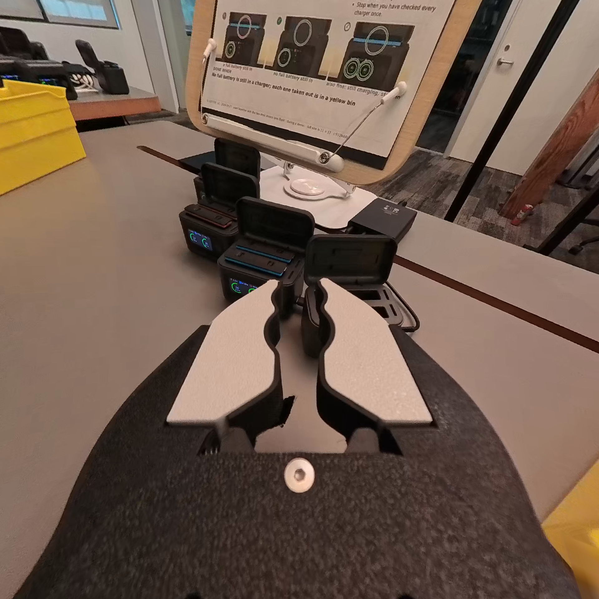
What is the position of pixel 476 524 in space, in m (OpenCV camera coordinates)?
(0.030, 0.039, 0.043)

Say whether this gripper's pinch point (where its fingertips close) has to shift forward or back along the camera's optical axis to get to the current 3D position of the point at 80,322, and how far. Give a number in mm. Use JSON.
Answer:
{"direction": "forward", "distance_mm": 85}

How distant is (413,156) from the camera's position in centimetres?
308.4

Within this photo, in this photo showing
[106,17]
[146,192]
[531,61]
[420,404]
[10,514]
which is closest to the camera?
[420,404]

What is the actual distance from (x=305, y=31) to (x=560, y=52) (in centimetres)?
364.0

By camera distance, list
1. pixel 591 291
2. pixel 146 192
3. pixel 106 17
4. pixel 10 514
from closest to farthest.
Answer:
pixel 10 514 < pixel 591 291 < pixel 146 192 < pixel 106 17

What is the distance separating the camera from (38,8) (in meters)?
2.414

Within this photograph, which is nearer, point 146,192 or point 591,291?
point 591,291

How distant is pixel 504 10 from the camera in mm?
2436

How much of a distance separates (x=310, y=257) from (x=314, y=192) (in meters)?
0.269

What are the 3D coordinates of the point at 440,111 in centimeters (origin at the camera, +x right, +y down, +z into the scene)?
(189.8, -252.9, 338.7)

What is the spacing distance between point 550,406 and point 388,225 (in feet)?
0.823

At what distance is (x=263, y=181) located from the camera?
18.24 inches

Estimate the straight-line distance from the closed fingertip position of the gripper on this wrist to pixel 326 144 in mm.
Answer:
214

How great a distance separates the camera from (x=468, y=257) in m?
0.353

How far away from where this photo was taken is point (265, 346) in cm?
8.5

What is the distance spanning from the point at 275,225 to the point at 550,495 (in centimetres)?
28.4

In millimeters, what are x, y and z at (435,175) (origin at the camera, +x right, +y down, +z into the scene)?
(1459, -1332, 2692)

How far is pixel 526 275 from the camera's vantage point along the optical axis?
0.336m

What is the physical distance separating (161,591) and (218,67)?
0.462 meters

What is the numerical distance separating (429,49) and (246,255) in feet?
0.805

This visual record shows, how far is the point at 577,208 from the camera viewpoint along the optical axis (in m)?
1.313

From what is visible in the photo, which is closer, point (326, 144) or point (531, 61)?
point (326, 144)

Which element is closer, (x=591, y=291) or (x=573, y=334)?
(x=573, y=334)

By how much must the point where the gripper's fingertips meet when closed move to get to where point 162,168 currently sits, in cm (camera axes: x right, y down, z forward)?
(-26.0, -23.9, 33.2)

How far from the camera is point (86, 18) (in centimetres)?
269.1

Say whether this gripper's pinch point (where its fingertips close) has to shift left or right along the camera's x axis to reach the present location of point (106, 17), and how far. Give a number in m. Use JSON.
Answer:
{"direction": "left", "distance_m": 2.147}
